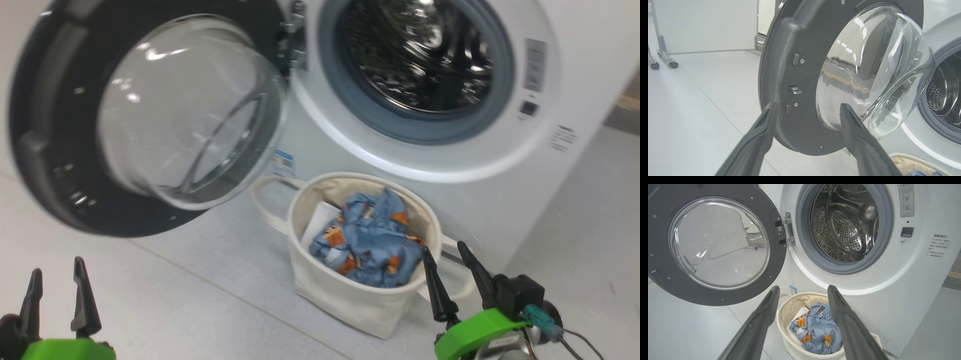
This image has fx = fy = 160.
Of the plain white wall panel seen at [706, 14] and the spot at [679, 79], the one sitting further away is the plain white wall panel seen at [706, 14].
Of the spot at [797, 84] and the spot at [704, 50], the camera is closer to the spot at [797, 84].
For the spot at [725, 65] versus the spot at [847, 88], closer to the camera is the spot at [847, 88].
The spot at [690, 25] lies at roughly 1.58 metres from the camera.
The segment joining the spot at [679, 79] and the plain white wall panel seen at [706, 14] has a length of 0.75 metres.
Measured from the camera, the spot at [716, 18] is 1.70 metres away.
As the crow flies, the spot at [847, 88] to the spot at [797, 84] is 0.09 metres.
